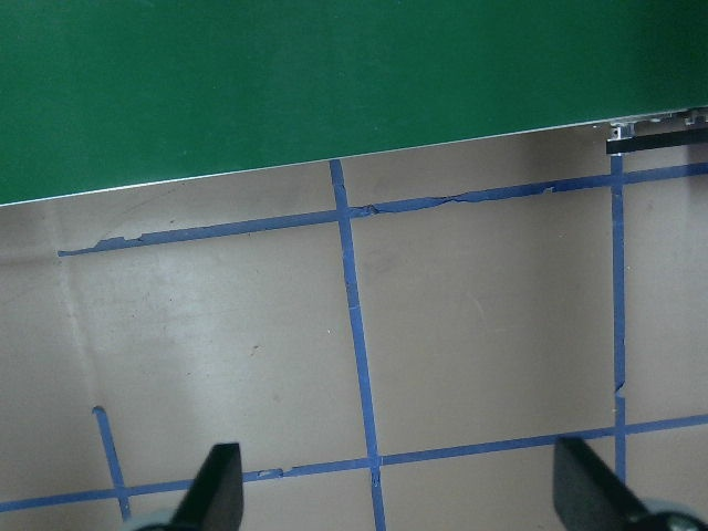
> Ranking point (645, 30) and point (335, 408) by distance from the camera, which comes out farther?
point (335, 408)
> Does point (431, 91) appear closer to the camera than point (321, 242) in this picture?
yes
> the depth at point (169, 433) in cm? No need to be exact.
roughly 48 centimeters
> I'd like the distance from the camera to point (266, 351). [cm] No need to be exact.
roughly 47 centimeters
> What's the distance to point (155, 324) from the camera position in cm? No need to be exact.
roughly 46 centimeters
